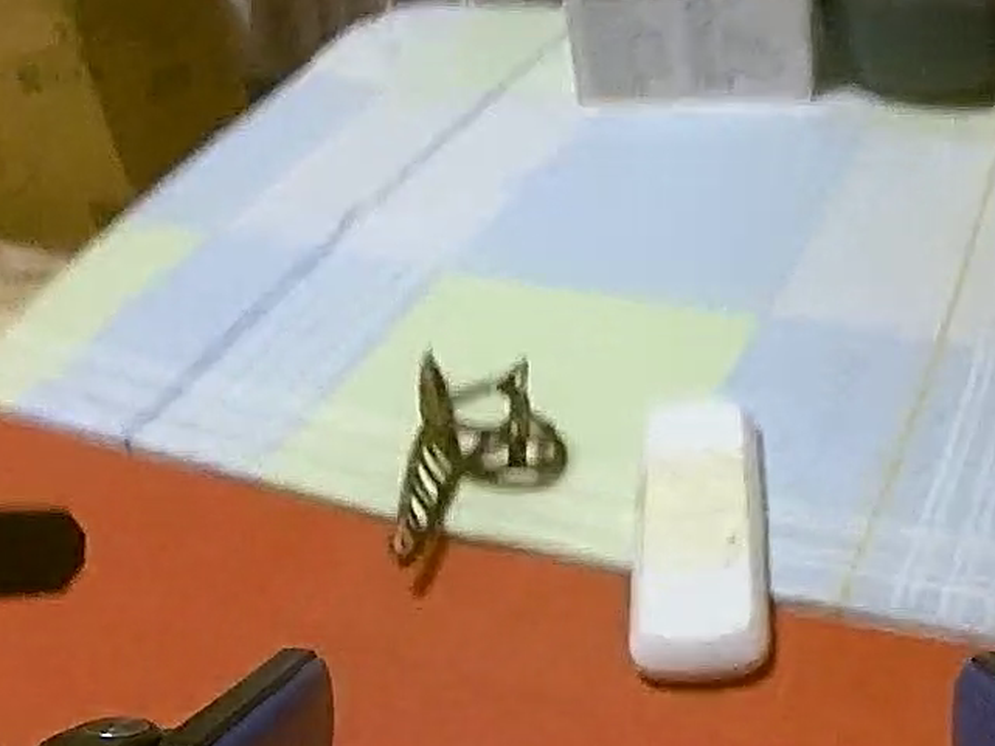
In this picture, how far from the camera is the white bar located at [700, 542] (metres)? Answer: 0.35 m
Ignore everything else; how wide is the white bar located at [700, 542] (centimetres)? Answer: 4 cm
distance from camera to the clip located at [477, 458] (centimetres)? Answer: 41 cm
